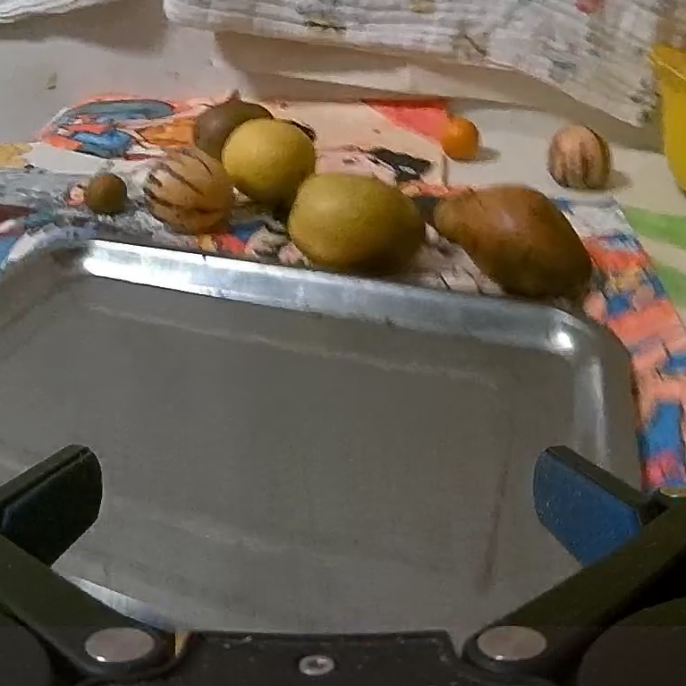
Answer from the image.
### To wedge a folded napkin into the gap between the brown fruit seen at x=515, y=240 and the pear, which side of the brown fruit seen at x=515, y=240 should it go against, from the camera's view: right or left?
left

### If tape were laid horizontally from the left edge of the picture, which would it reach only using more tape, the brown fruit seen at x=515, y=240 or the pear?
the brown fruit

